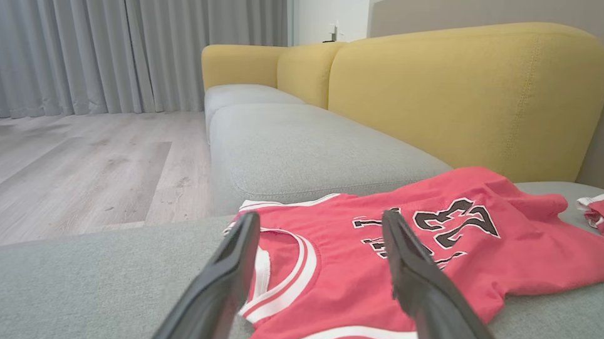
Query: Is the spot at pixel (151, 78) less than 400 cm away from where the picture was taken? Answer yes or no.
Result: Yes
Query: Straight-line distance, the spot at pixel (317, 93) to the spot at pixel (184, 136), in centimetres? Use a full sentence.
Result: The vector from the spot at pixel (317, 93) to the spot at pixel (184, 136) has a length of 117.2 cm.
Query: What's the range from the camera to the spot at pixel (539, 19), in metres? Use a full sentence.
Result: Measured from the camera, the spot at pixel (539, 19) is 0.876 m away.
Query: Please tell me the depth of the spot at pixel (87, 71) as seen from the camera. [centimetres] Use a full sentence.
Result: From where the picture was taken, the spot at pixel (87, 71) is about 308.6 cm away.
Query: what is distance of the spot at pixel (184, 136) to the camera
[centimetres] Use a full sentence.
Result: The camera sees the spot at pixel (184, 136) at a depth of 237.8 cm.
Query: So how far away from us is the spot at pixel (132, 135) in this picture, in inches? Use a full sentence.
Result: From the lens, the spot at pixel (132, 135) is about 93.6 in away.
